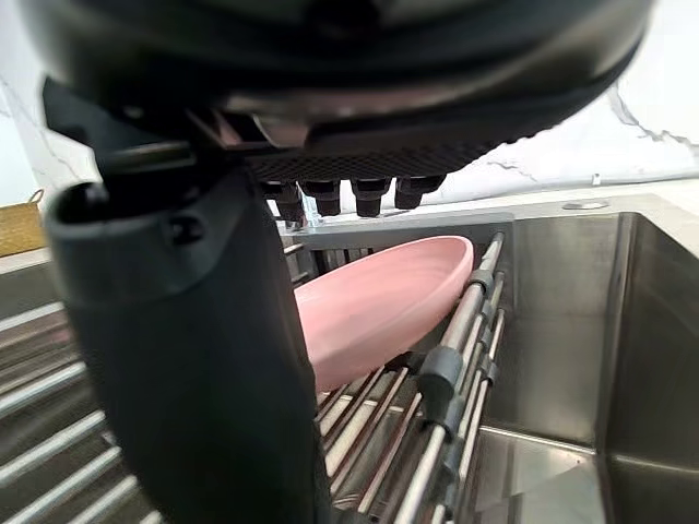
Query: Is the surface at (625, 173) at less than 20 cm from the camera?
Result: no
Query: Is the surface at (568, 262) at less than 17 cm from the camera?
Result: no
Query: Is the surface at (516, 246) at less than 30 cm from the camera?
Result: yes
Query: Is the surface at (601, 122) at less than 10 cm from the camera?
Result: no
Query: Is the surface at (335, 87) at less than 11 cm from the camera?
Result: yes
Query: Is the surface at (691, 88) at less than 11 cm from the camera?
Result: no
